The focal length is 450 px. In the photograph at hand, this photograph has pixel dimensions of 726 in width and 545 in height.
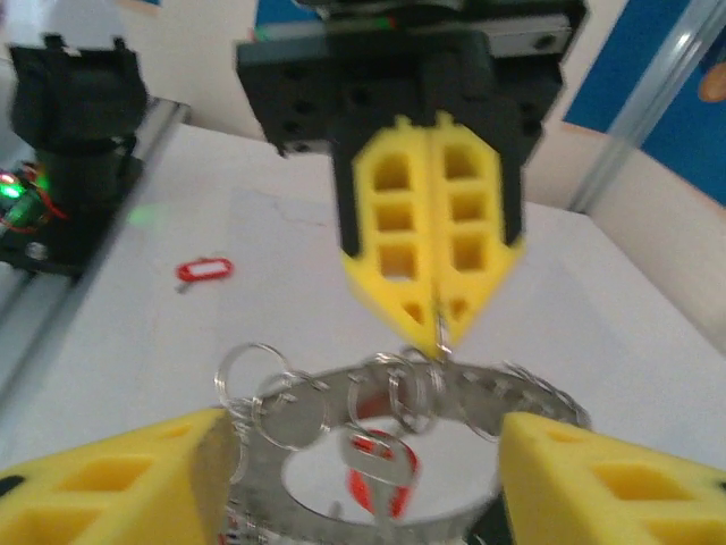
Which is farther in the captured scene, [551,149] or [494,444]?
[551,149]

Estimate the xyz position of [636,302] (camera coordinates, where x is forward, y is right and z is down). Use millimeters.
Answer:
(597, 373, 41)

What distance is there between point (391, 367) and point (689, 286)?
701 mm

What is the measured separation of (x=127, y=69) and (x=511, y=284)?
448 mm

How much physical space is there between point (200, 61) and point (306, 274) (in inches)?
15.98

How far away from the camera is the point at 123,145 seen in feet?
1.359

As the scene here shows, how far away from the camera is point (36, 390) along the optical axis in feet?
0.901

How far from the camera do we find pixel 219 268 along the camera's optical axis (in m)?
0.401

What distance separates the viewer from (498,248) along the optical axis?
12.1 cm

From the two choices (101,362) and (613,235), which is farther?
(613,235)

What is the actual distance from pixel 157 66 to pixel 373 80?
0.643 metres

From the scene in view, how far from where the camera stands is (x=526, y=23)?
0.127 metres

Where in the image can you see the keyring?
(499, 397)

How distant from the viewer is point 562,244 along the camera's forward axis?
0.678 metres

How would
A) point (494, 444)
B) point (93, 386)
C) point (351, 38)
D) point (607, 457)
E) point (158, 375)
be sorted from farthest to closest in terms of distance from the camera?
1. point (494, 444)
2. point (158, 375)
3. point (93, 386)
4. point (351, 38)
5. point (607, 457)

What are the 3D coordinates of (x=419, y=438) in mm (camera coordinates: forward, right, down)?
(327, 43, 122)

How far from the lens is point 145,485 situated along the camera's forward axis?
2.47 inches

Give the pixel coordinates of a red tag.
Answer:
(401, 496)

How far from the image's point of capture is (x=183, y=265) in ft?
1.291
